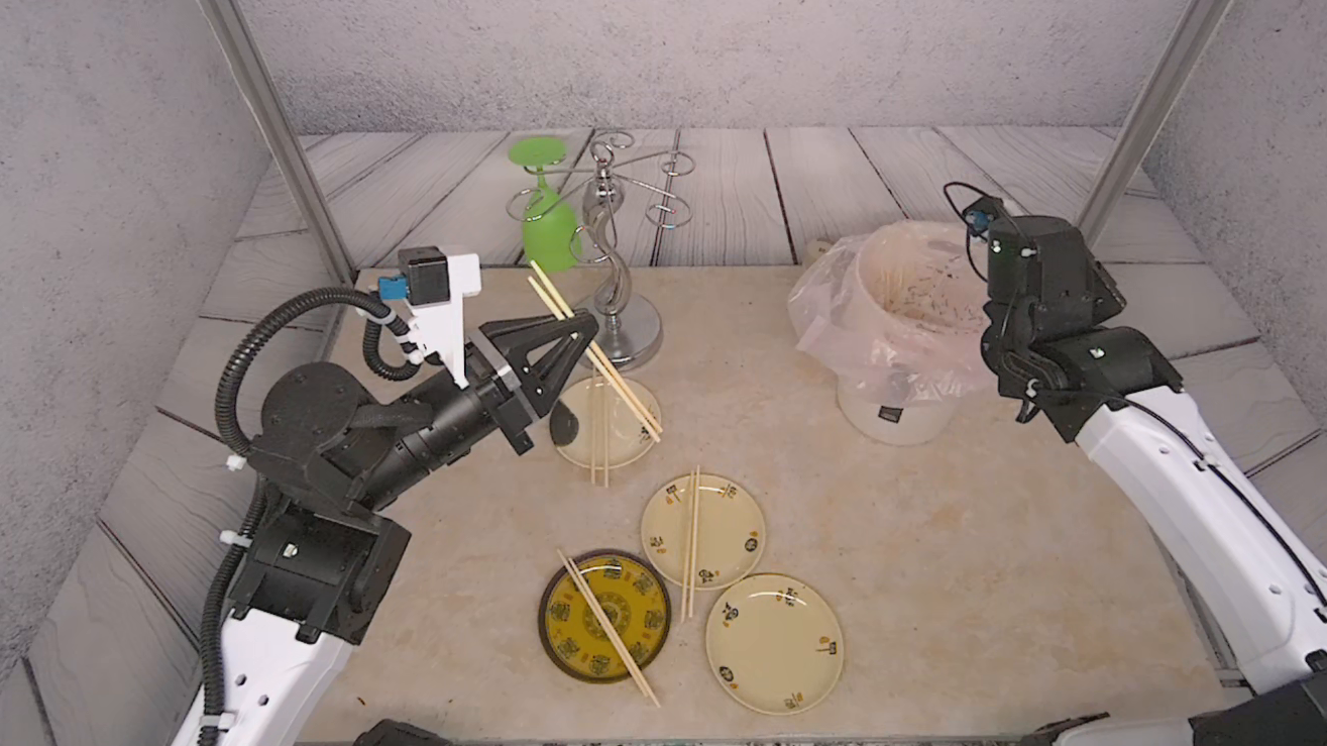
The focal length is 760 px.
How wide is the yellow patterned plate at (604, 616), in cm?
15.2
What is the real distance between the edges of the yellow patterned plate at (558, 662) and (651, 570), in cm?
14.4
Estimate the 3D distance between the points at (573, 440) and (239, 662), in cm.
60.2
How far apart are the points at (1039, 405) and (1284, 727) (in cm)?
21.9
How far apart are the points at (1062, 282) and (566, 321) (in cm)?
36.5
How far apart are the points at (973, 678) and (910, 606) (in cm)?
9.5
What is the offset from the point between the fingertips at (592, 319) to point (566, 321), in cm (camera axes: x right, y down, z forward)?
-1.7, 0.2, -1.7
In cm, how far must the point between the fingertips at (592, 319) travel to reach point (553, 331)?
3.5
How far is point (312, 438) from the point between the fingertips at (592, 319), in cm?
21.1
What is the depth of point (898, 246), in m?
0.967
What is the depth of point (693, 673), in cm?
83.4
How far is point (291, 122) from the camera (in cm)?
105.9
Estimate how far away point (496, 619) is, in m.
0.878
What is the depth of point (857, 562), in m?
0.915
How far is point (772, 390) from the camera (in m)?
1.095
